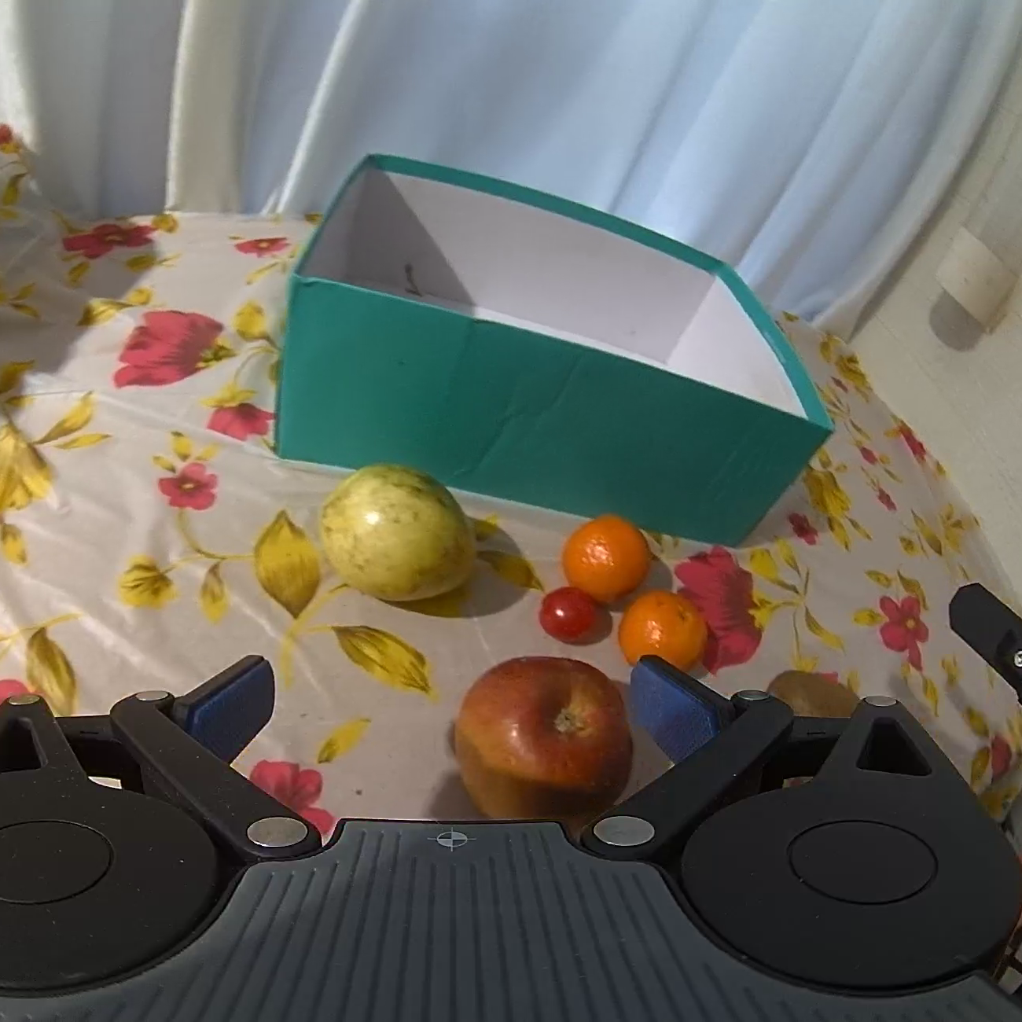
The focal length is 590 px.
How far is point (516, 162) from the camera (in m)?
0.479
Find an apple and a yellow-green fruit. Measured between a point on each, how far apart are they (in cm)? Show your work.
Apple: pixel (542, 736), depth ≈ 18.5 cm
Yellow-green fruit: pixel (398, 537), depth ≈ 22.4 cm
Difference across the image ≈ 8.2 cm
Depth difference = 22.4 - 18.5 = 3.9 cm
Straight-line distance = sqrt(difference across the image^2 + depth difference^2) = sqrt(8.2^2 + 3.9^2) = 9.1 cm
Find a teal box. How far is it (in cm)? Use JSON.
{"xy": [511, 342], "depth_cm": 23.9}
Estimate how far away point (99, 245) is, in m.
0.396
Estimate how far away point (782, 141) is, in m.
0.438
